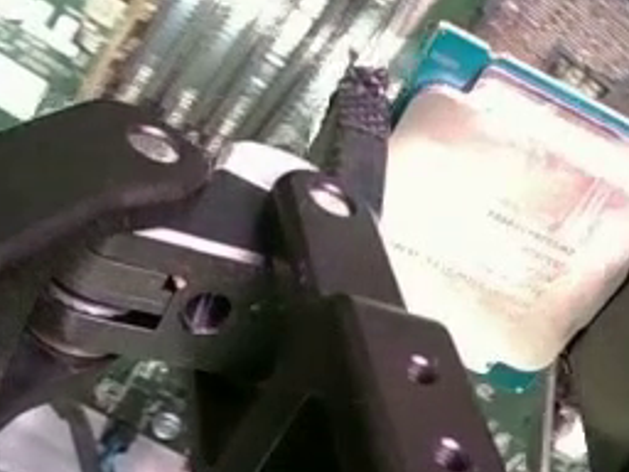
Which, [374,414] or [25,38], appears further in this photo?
[25,38]

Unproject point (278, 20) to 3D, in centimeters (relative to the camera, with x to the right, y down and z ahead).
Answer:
(-0.7, -4.3, 20.0)

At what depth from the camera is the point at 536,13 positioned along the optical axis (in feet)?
0.627

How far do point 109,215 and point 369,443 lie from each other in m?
0.036

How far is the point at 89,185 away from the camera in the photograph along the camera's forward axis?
95 millimetres

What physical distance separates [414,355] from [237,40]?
13.1cm

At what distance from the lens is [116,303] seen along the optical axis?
0.339 feet

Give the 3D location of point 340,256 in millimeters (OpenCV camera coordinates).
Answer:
(3, 2, 101)

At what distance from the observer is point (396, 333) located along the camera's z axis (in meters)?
0.087

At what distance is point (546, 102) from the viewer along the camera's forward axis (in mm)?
137

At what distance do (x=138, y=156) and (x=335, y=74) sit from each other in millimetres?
107

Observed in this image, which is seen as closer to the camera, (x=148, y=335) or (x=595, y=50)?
(x=148, y=335)

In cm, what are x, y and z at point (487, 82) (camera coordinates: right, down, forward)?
(2.4, -2.1, 13.6)

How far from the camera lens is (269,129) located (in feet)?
0.701

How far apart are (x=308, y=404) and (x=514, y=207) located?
0.064 meters

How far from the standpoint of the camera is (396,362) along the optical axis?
8.3cm

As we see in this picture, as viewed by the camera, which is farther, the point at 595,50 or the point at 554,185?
the point at 595,50

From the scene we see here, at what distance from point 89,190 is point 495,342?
82mm

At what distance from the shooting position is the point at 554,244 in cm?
14.4

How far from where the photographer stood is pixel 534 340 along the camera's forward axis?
155mm

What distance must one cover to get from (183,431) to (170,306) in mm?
173

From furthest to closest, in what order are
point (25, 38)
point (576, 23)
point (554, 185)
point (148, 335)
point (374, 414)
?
point (25, 38), point (576, 23), point (554, 185), point (148, 335), point (374, 414)

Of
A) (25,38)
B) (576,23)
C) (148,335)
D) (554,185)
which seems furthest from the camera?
(25,38)
